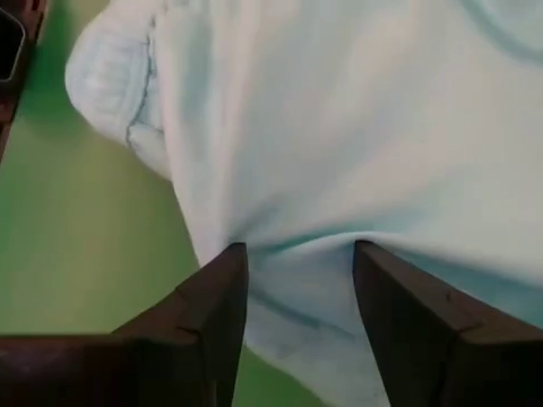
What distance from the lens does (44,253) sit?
197 millimetres

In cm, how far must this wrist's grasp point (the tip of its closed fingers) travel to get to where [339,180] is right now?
3.6

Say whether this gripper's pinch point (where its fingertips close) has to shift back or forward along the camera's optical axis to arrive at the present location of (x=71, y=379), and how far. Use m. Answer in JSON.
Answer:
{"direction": "back", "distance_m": 0.075}

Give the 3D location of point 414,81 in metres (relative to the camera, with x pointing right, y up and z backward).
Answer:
(0.053, 0.045, -0.136)

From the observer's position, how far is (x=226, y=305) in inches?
2.88

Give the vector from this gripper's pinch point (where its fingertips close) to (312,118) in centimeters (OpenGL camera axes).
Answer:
(0.7, 4.9, -2.2)

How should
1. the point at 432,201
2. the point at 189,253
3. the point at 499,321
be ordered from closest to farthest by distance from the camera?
the point at 499,321, the point at 432,201, the point at 189,253

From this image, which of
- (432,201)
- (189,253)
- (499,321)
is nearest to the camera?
(499,321)

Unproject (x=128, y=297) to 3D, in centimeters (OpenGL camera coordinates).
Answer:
(-7.1, -4.7, -18.0)

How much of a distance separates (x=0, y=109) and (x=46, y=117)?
0.120ft

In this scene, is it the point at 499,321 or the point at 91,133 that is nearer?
the point at 499,321

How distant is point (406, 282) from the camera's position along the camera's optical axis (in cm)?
7.8

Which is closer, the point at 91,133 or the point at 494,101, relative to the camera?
the point at 494,101

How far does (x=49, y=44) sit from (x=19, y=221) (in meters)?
0.115

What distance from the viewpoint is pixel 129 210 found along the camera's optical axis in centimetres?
18.9

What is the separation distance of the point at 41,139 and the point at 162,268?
0.116 metres

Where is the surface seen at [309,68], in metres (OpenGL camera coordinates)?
(0.014, 0.049, -0.133)

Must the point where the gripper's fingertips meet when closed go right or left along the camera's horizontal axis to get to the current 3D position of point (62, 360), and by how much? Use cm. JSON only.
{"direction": "left", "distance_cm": 2.7}

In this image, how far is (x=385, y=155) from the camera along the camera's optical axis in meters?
0.131

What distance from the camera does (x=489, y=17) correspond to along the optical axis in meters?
0.142

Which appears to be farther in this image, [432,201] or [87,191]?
[87,191]

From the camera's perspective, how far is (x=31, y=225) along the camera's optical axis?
0.204 meters

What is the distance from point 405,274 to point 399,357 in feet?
0.058

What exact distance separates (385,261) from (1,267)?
0.215m

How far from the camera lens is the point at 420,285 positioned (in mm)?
76

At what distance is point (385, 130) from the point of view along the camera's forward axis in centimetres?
13.2
